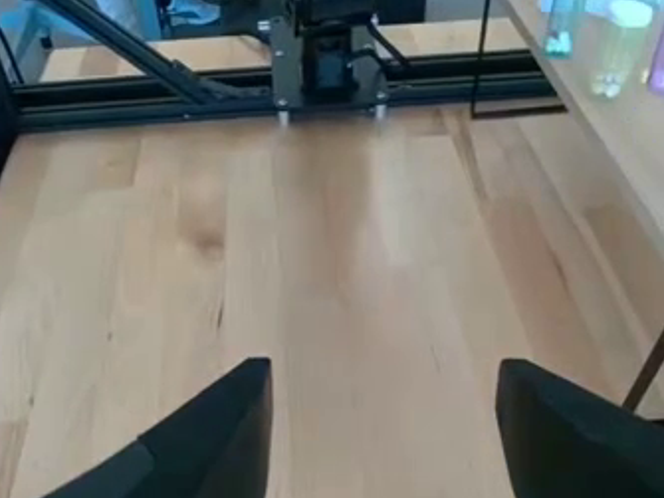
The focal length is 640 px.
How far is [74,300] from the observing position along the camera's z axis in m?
0.534

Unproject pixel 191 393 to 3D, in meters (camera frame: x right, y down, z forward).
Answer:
(-0.105, 0.108, 0.466)

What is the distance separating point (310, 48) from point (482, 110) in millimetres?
204

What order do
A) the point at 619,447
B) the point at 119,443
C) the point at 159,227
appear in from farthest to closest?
the point at 159,227, the point at 119,443, the point at 619,447

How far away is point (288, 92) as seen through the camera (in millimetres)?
715

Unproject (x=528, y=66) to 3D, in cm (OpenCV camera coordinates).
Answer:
(23.0, -21.3, 76.7)

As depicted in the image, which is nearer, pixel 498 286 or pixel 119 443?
pixel 119 443

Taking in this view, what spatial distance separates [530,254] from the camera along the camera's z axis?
56.5cm

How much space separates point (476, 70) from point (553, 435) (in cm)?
69.6

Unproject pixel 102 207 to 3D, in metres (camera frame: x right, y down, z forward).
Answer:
(-0.225, -0.040, 0.620)

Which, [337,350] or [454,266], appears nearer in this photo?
[337,350]

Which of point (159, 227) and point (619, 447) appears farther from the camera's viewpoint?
point (159, 227)

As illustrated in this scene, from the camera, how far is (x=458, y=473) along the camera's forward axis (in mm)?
419

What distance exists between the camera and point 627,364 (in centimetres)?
48.1

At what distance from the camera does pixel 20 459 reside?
0.429 meters

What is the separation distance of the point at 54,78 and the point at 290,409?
0.562 metres

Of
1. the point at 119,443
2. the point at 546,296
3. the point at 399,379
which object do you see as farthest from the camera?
the point at 546,296

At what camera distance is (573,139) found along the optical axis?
0.687 metres

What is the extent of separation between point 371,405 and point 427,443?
48 millimetres

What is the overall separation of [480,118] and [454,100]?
0.041 metres

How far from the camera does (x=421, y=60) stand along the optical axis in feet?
2.536

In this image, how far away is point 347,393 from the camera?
465 mm

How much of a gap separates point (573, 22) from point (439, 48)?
12.94 inches
